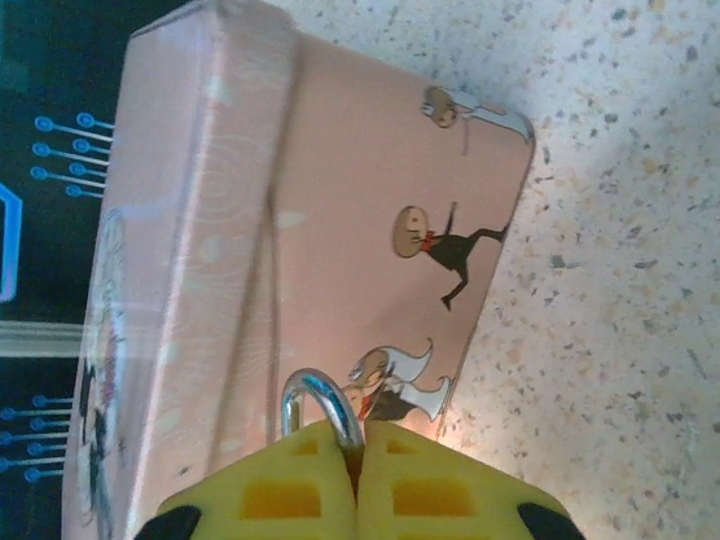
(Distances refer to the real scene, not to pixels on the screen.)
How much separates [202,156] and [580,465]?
0.104m

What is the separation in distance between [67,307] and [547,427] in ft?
2.760

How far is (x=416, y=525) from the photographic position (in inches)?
2.38

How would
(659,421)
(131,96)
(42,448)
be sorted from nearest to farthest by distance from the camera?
(659,421) < (131,96) < (42,448)

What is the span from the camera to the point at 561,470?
0.387 feet

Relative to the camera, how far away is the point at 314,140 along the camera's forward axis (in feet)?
0.331

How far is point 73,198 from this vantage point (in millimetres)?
631

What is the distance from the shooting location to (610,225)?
0.114 metres

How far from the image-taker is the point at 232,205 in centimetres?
9.6

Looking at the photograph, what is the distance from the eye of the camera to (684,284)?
0.100m

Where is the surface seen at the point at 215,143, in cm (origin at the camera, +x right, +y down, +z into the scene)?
(-2.6, -2.3, 9.1)

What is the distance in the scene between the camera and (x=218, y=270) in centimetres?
9.9

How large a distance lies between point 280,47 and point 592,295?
85 mm

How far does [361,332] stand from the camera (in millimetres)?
124

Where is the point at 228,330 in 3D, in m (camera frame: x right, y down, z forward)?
(-0.027, 0.013, 0.104)

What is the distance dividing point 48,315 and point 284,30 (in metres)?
0.862

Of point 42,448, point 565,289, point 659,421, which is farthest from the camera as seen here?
point 42,448

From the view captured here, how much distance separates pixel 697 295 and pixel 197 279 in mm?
96

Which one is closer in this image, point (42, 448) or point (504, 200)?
point (504, 200)

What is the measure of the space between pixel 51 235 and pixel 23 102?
8.15 inches

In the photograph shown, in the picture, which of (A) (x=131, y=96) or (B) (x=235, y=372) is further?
(A) (x=131, y=96)

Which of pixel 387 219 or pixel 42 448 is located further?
pixel 42 448

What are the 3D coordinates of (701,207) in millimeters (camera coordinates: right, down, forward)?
(66, -12, 98)
